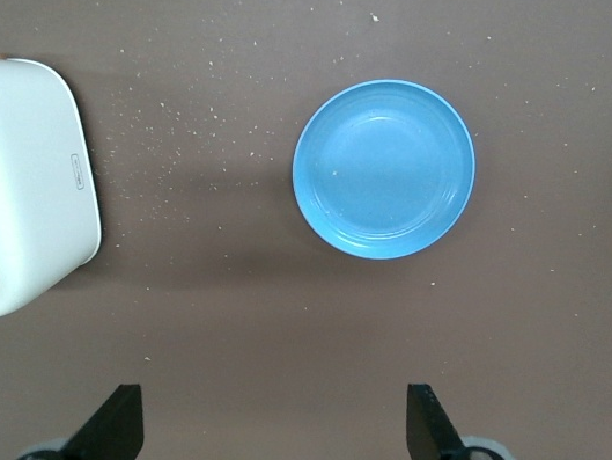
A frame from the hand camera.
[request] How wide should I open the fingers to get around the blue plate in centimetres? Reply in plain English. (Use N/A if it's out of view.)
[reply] Maybe 19.9 centimeters.
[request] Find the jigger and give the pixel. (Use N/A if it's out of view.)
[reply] N/A
